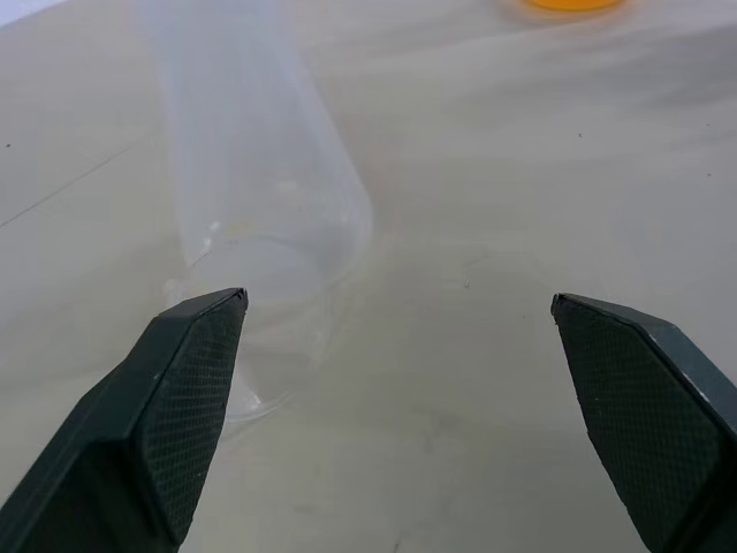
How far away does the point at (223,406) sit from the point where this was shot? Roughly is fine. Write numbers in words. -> Nine centimetres.
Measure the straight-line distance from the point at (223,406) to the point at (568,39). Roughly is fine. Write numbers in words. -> Thirty centimetres.
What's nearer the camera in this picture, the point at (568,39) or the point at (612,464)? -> The point at (612,464).
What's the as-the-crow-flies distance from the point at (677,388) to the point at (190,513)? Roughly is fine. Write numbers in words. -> Eight centimetres.
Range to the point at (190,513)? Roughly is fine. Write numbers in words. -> Seven centimetres.
